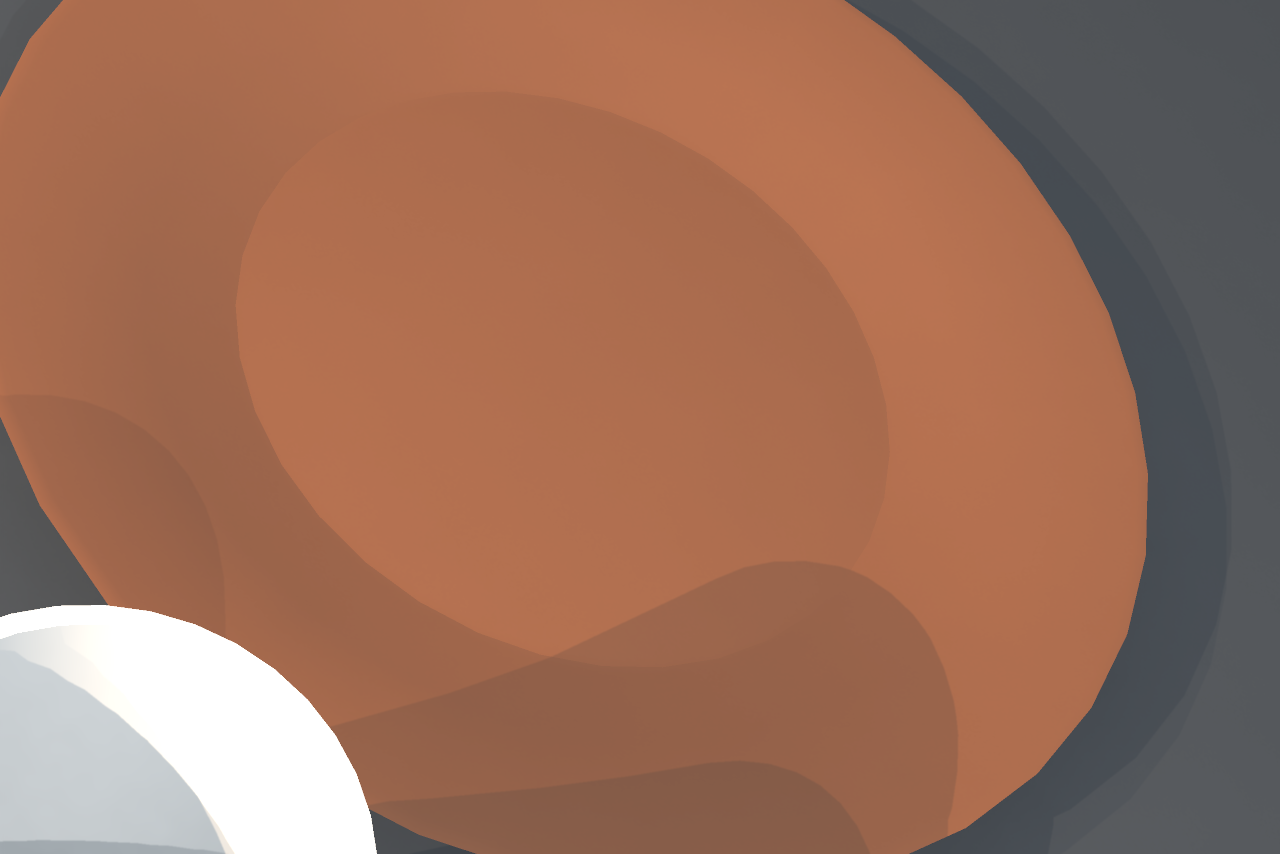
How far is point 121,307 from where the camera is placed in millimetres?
434

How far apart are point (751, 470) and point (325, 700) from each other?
0.124 m

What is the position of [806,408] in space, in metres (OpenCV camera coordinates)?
(0.038, -0.004, 0.497)

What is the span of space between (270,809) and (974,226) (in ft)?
0.912

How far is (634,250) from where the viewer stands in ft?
1.655

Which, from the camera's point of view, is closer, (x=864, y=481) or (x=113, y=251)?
(x=113, y=251)

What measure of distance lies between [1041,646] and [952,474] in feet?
0.165

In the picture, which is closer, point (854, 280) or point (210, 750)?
point (210, 750)

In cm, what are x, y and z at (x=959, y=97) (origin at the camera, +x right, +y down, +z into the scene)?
(8.0, -8.3, 54.6)

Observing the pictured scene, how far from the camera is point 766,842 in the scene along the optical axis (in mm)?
411

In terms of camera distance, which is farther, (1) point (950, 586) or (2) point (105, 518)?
(1) point (950, 586)

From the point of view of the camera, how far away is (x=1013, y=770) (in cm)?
43.8

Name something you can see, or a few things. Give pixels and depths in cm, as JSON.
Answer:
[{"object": "plate", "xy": [578, 404], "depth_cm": 47.4}]

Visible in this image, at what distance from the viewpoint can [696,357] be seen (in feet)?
1.619

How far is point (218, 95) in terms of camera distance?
0.476m

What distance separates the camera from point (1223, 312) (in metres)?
0.574

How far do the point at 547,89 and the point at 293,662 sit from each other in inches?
7.02

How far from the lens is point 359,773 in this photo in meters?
0.387
